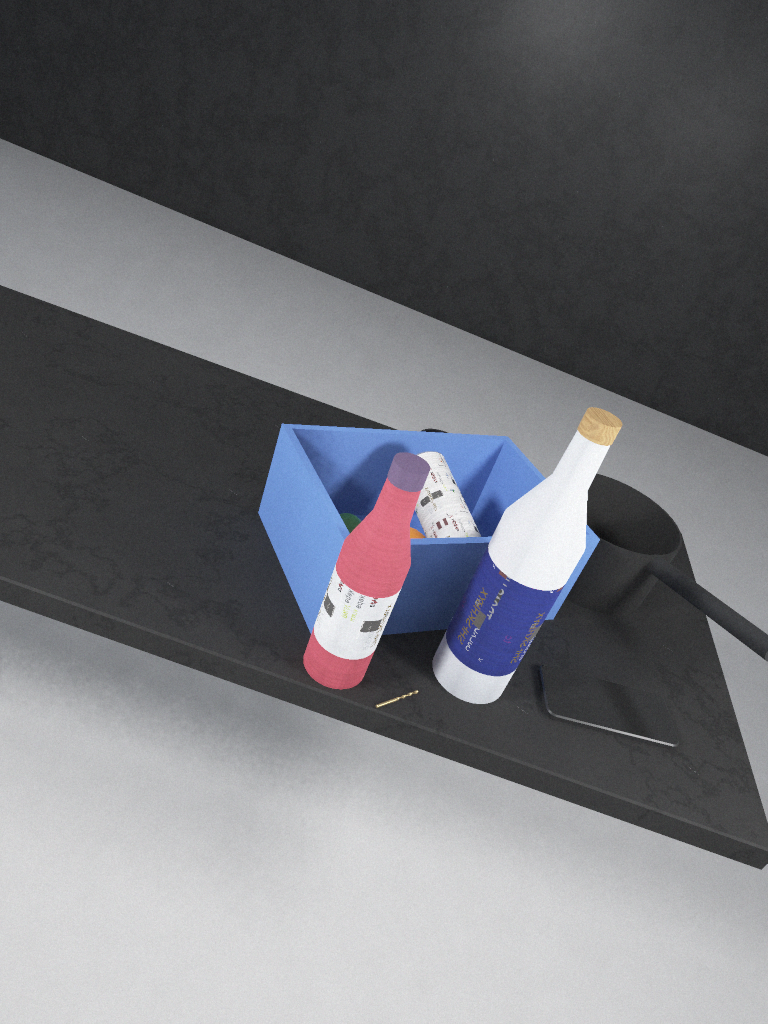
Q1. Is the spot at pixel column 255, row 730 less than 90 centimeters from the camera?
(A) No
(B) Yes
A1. A

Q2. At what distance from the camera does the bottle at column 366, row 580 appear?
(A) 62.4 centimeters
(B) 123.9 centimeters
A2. A

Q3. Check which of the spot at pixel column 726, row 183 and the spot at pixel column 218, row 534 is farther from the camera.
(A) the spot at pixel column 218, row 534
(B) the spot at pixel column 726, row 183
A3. B

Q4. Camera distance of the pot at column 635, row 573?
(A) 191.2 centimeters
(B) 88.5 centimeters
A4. B

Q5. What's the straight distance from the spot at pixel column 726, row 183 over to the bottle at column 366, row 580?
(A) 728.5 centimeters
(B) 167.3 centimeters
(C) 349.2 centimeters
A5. C

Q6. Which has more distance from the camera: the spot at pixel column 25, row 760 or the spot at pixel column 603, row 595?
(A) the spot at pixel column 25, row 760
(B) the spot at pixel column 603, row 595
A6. A

